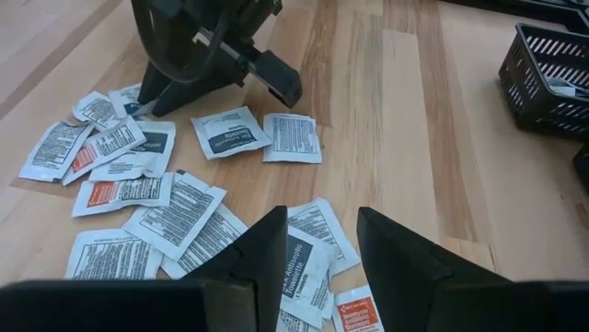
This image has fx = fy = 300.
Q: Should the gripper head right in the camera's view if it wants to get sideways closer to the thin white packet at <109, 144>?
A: no
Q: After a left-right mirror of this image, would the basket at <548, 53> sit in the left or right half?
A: left
